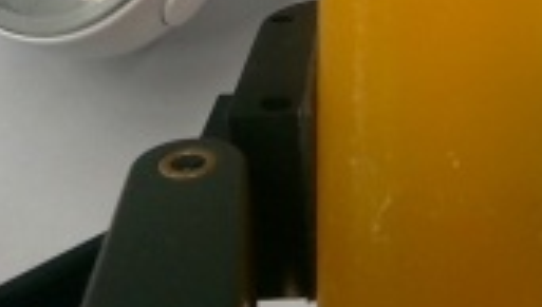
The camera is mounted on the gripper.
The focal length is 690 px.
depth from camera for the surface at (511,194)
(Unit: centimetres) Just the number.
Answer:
7.4
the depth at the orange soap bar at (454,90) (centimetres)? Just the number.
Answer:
7.5
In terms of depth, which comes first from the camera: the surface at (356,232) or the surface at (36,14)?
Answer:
surface at (356,232)
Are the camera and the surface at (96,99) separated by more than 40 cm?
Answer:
No.
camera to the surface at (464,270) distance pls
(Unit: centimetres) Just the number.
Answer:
7.5
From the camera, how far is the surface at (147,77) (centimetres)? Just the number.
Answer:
22.9
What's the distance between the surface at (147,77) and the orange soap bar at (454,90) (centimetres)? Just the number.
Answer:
16.6
